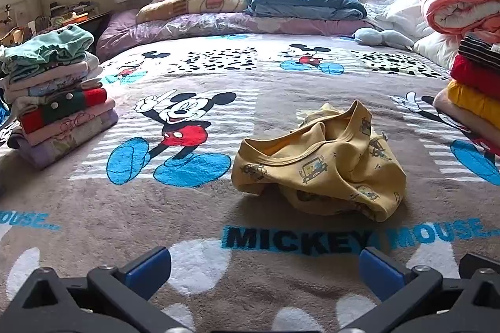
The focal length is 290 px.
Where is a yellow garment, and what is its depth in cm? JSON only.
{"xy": [333, 165], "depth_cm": 30.9}
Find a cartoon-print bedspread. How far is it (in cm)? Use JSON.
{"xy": [254, 263], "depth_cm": 29.6}
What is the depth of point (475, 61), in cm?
45.9
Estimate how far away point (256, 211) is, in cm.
35.4
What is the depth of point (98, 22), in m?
1.542
